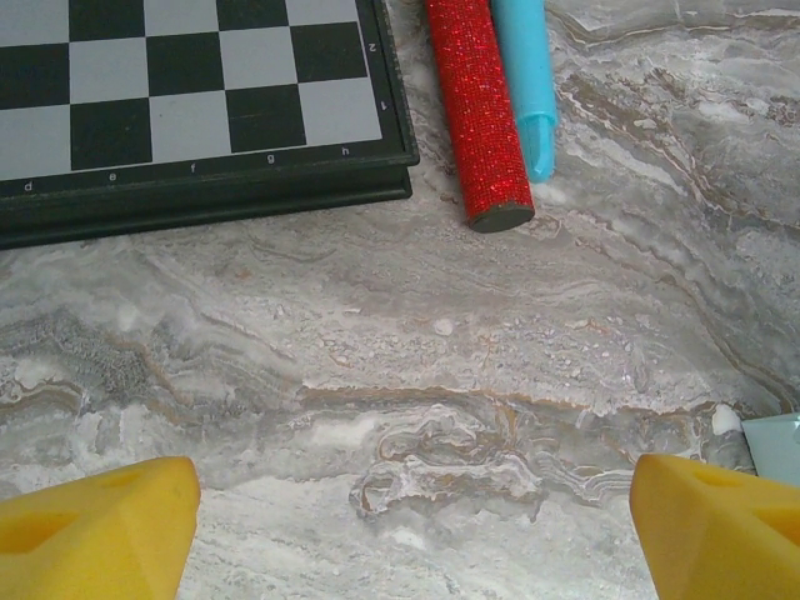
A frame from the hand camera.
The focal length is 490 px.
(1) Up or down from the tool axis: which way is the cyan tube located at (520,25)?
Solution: up
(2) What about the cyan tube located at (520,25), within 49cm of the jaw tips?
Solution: Yes.
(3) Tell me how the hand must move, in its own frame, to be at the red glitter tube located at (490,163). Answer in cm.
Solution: 4.5 to the right, 2.2 up, 21.9 forward
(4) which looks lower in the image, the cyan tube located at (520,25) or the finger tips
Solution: The finger tips.
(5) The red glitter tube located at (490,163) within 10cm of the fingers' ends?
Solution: No.
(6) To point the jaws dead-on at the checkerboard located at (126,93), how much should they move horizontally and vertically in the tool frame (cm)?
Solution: 15.5 to the left, 6.0 up
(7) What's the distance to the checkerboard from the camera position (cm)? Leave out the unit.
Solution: 26.2
